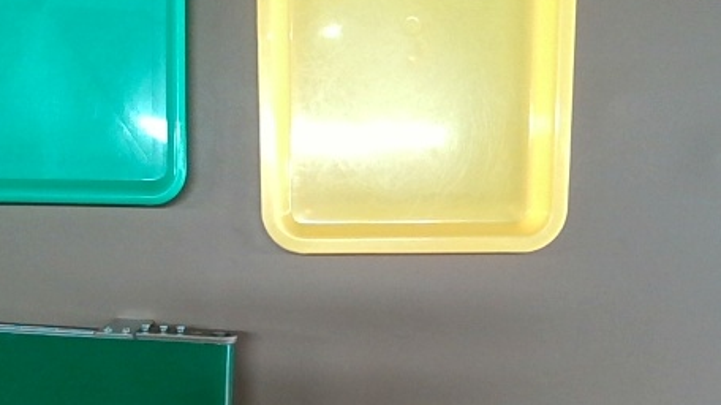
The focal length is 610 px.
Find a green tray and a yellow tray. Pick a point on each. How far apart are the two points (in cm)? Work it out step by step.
Green tray: at (35, 11), depth ~ 52.9 cm
Yellow tray: at (418, 18), depth ~ 53.0 cm
Difference in the image plane ~ 33.4 cm
Depth difference = 53.0 - 52.9 = 0.1 cm
Straight-line distance = sqrt(difference in the image plane**2 + depth difference**2) = sqrt(33.4**2 + 0.1**2) = 33.4 cm
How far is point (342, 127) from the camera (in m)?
0.542
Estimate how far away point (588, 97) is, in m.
0.539
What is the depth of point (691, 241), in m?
0.556
